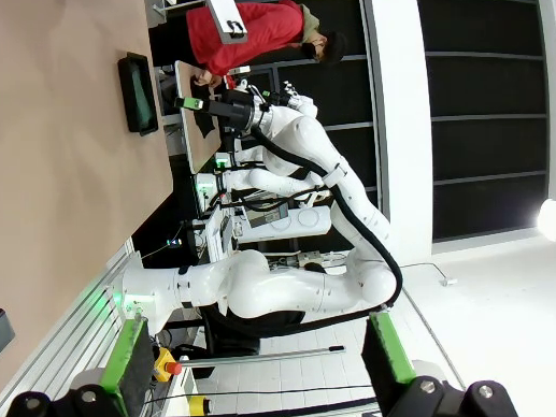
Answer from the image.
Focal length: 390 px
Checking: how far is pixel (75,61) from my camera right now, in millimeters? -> Roughly 557 millimeters.
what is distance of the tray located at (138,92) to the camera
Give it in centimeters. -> Roughly 83.4 centimeters.
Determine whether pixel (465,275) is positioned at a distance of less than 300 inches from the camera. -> Yep.
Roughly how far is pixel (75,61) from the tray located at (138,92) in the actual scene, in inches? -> Roughly 10.9 inches.
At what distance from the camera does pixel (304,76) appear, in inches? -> Roughly 178.2 inches.
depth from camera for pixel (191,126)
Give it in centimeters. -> Roughly 199.0 centimeters.
